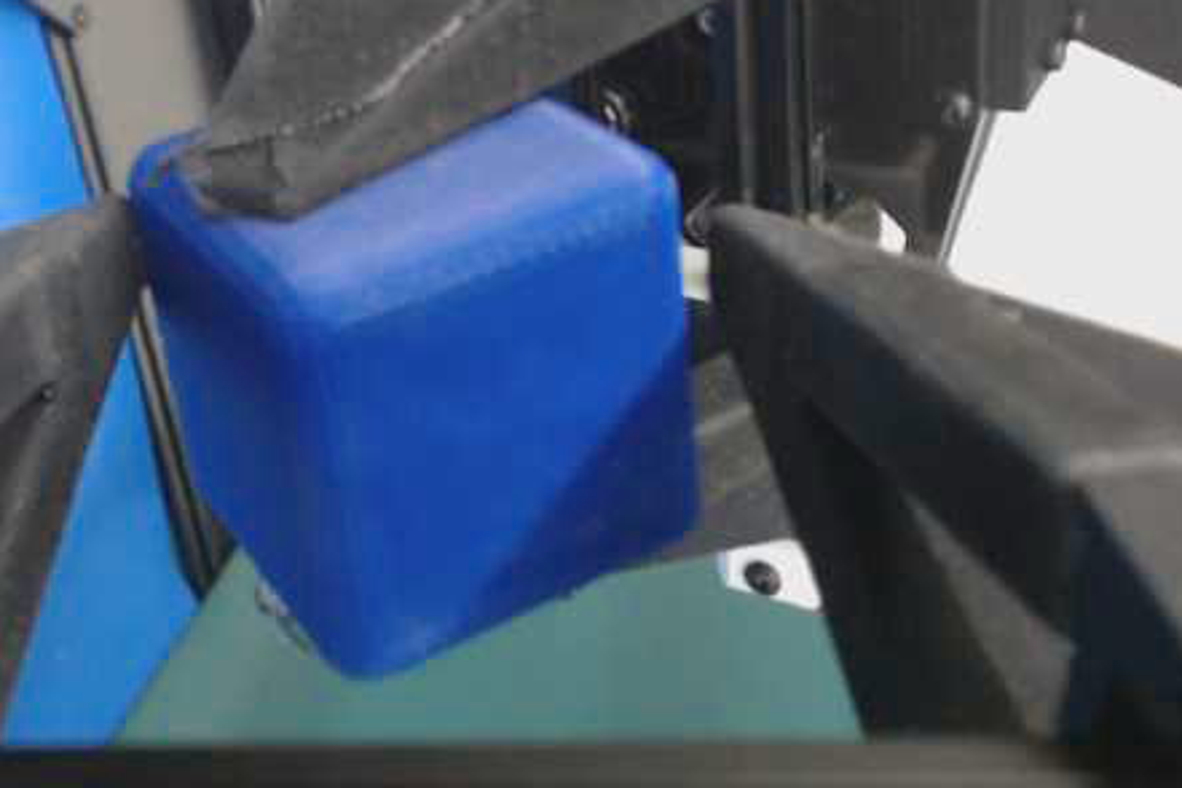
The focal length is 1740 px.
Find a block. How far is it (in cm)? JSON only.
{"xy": [430, 373], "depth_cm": 13.7}
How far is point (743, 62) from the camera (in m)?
0.220
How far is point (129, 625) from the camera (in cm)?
67.6
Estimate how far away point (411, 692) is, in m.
0.692
